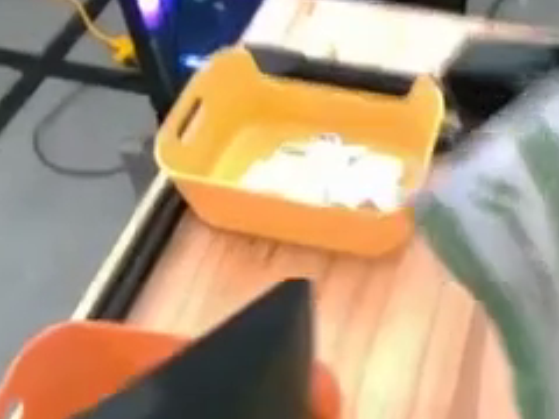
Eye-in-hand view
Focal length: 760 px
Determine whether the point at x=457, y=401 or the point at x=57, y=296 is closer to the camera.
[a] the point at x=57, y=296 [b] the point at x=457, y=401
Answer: b
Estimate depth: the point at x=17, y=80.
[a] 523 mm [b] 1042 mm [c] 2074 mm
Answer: c
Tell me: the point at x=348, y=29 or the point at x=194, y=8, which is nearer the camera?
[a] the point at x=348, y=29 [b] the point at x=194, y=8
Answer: a
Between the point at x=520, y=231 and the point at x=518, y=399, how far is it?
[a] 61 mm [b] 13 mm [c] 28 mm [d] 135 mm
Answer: c
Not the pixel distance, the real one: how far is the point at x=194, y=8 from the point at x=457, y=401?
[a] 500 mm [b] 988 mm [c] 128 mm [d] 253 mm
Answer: b
